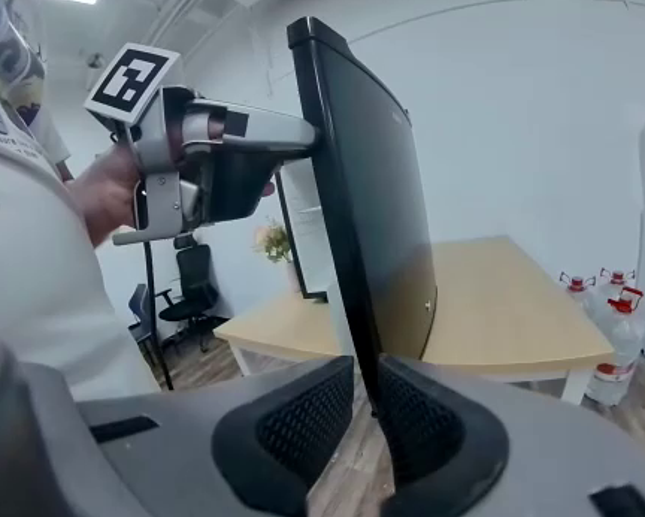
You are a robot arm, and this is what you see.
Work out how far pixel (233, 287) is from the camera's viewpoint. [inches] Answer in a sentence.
Pixel (233, 287) is at a depth of 93.9 inches.
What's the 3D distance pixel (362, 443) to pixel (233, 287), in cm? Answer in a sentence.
Between pixel (362, 443) and pixel (233, 287), the distance is 193.8 centimeters.
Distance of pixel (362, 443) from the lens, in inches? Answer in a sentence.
The estimated depth of pixel (362, 443) from the camera is 34.7 inches.
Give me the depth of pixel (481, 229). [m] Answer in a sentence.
The distance between the lens and pixel (481, 229) is 1.000 meters.
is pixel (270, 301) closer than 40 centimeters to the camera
no
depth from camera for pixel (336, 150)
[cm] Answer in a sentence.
Pixel (336, 150) is at a depth of 18.3 centimeters.
